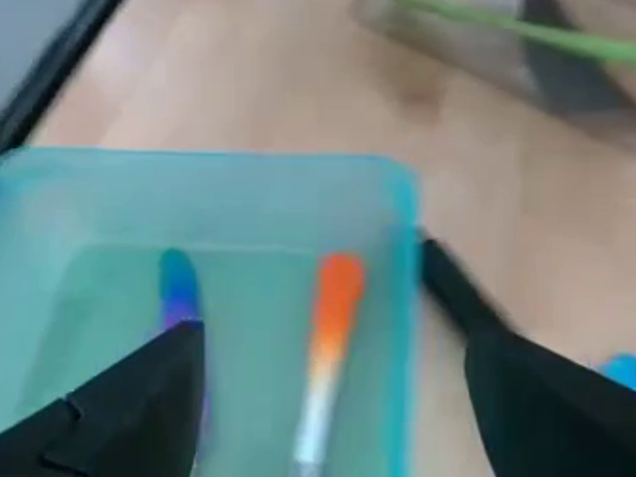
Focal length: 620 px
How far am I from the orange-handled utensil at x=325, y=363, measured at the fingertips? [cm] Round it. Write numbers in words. seventeen centimetres
